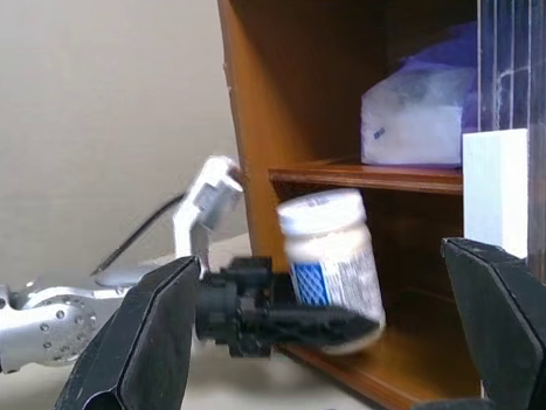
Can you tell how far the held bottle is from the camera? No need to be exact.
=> Around 27 centimeters
